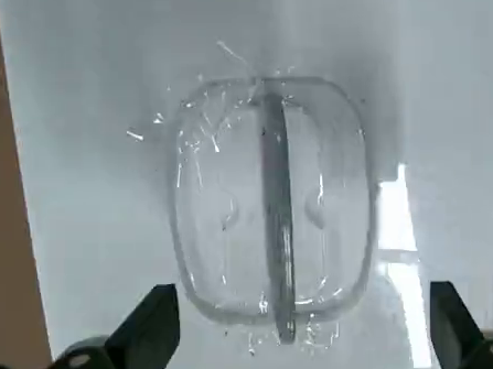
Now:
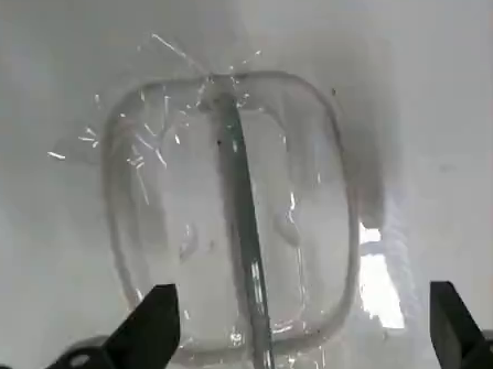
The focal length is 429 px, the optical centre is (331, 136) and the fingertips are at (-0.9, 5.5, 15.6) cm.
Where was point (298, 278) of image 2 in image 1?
[321, 257]
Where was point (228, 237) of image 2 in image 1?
[265, 215]
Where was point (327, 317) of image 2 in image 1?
[343, 295]
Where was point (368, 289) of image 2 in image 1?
[382, 273]
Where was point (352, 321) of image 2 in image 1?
[365, 300]
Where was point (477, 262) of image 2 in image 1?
[478, 259]
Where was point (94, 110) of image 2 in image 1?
[165, 100]
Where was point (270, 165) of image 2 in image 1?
[305, 155]
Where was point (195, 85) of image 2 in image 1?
[248, 85]
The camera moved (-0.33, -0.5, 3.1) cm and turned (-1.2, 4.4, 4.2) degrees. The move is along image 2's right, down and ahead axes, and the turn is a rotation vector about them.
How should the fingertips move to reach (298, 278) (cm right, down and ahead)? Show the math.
Same point in image 1: (321, 257)
Lens distortion: small
With the camera's turn undone = (321, 257) rotated by (1.2, -4.4, -4.2) degrees = (297, 249)
Disparity in y = 249 − 278 = -29 px
Pixels from centre = 249 − 136 = 113 px
Depth = (focal length × move down − pixels from centre × move ahead) ÷ disparity = (429 × (-0.5) − 113 × 3.1) ÷ (-29) = (-214.5 − 350.3) ÷ (-29) = -564.8 ÷ (-29) = 19.5 cm
Right of the camera = (x − centre x) × depth ÷ focal length = (298 − 331) × 19.5 ÷ 429 = -1.5 cm
Down from the camera = (y − centre y) × depth ÷ focal length = (278 − 136) × 19.5 ÷ 429 = 6.5 cm
Offset = (right, down, depth) − fingertips = (-1.5, 6.5, 19.5) − (-0.9, 5.5, 15.6) = (-0.6, 1.0, 3.9) cm
Between the fingers? no
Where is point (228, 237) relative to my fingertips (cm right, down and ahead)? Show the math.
Same point in image 1: (265, 215)
Lens distortion: small
With the camera's turn undone = (265, 215) rotated by (1.2, -4.4, -4.2) degrees = (237, 213)
Disparity in y = 213 − 237 = -24 px
Pixels from centre = 213 − 136 = 77 px
Depth = (focal length × move down − pixels from centre × move ahead) ÷ disparity = (429 × (-0.5) − 77 × 3.1) ÷ (-24) = (-214.5 − 238.7) ÷ (-24) = -453.2 ÷ (-24) = 18.9 cm
Right of the camera = (x − centre x) × depth ÷ focal length = (228 − 331) × 18.9 ÷ 429 = -4.5 cm
Down from the camera = (y − centre y) × depth ÷ focal length = (237 − 136) × 18.9 ÷ 429 = 4.4 cm
Offset = (right, down, depth) − fingertips = (-4.5, 4.4, 18.9) − (-0.9, 5.5, 15.6) = (-3.6, -1.1, 3.3) cm
Between the fingers? no
